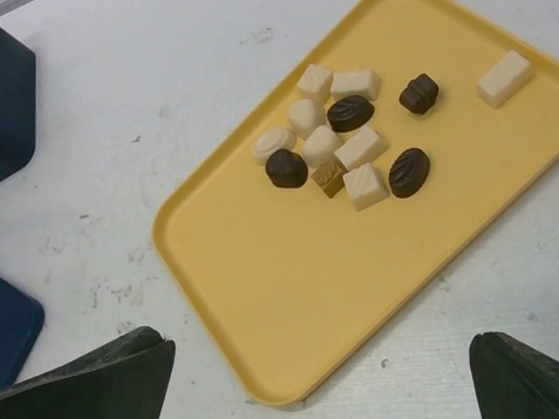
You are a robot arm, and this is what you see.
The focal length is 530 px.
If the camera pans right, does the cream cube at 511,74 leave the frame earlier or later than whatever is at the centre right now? later
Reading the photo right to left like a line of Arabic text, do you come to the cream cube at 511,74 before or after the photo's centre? before
